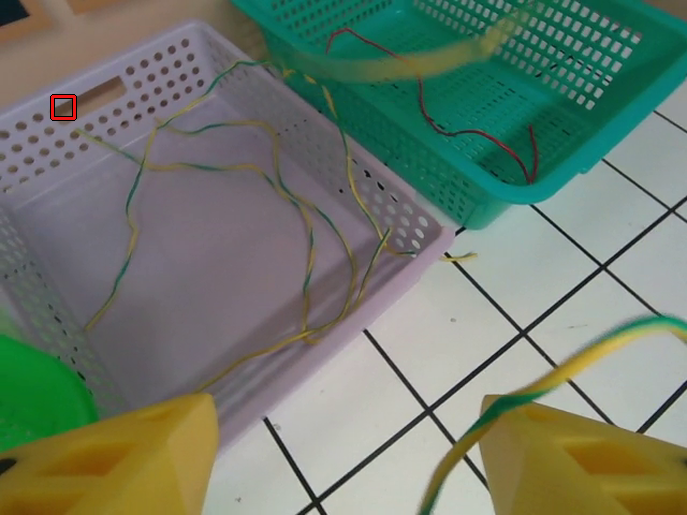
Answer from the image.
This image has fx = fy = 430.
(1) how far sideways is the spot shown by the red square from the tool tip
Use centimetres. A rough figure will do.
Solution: 25 cm left
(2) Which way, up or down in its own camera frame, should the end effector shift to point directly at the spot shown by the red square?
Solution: Up
